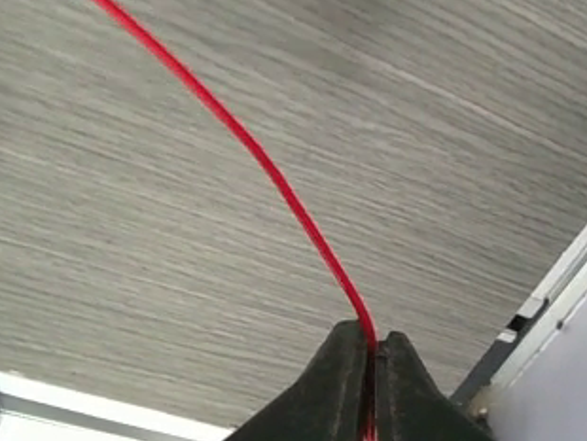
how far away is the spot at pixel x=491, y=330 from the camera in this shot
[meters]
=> 0.269 meters
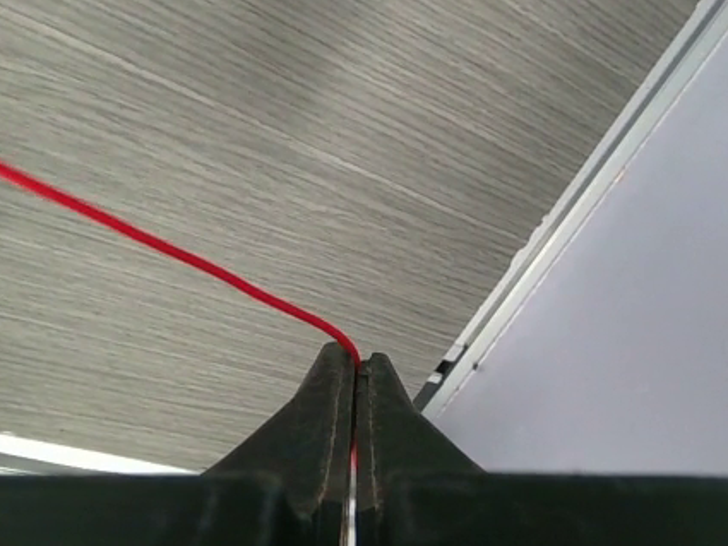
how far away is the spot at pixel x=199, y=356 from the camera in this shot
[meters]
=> 0.263 meters
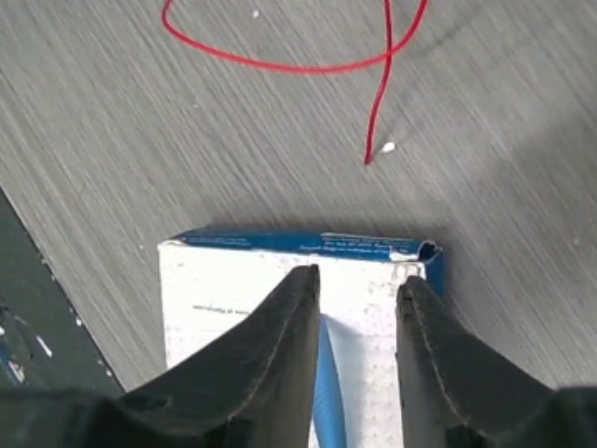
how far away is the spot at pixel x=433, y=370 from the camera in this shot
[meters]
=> 0.087 meters
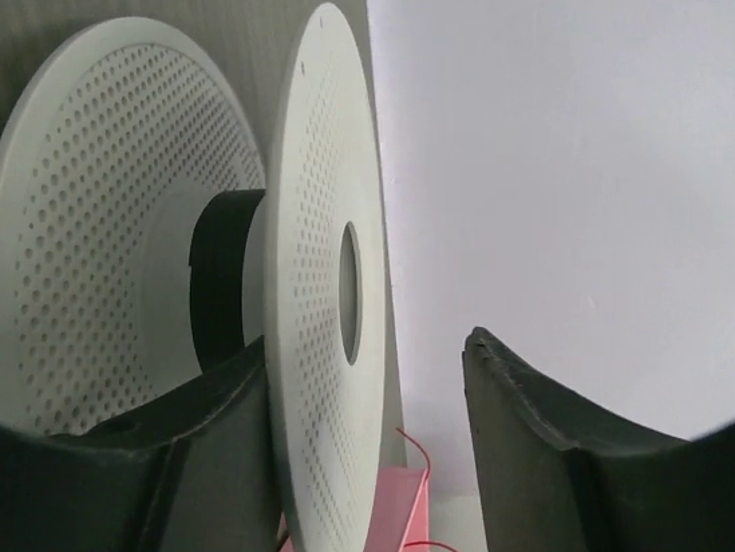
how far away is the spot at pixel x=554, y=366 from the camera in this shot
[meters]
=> 0.595 meters
